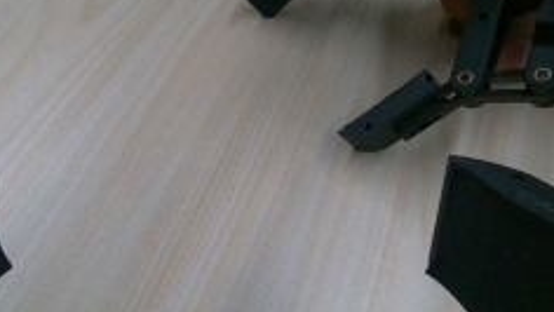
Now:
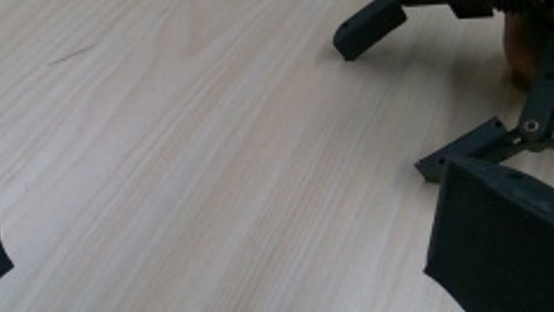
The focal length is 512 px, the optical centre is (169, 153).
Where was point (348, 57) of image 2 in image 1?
[266, 13]
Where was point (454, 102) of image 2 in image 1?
[386, 57]
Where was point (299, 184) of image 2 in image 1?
[208, 164]
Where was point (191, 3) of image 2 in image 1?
out of view
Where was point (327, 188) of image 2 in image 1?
[241, 167]
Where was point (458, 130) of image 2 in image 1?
[387, 88]
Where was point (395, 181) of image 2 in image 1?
[320, 153]
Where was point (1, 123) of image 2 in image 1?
out of view
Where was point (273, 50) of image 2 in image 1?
[181, 11]
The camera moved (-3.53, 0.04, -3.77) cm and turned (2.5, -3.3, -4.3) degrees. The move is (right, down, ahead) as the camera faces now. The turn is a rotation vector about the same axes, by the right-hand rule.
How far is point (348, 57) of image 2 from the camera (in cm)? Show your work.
In image 1: (266, 13)
Lens distortion: small
Without the rotation = (266, 13) rotated by (-2.5, 3.3, 4.3) degrees = (305, 44)
Parallax in x = 305 - 348 = -43 px
Pixels from centre = 305 - 169 = 136 px
Depth = (focal length * move right - pixels from centre * move ahead) / parallax = (512 * (-3.53) - 136 * (-3.77)) / (-43) = (-1807.36 - (-512.72)) / (-43) = -1294.64 / (-43) = 30.1 cm
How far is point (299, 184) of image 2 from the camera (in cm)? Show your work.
In image 1: (208, 164)
Lens distortion: small
Without the rotation = (208, 164) rotated by (-2.5, 3.3, 4.3) degrees = (236, 191)
Parallax in x = 236 - 299 = -63 px
Pixels from centre = 236 - 169 = 67 px
Depth = (focal length * move right - pixels from centre * move ahead) / parallax = (512 * (-3.53) - 67 * (-3.77)) / (-63) = (-1807.36 - (-252.59)) / (-63) = -1554.77 / (-63) = 24.7 cm
